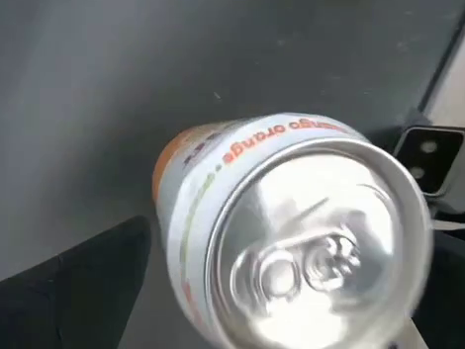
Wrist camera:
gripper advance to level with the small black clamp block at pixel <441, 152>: 7.8 centimeters
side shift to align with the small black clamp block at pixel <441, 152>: 10.9 centimeters right
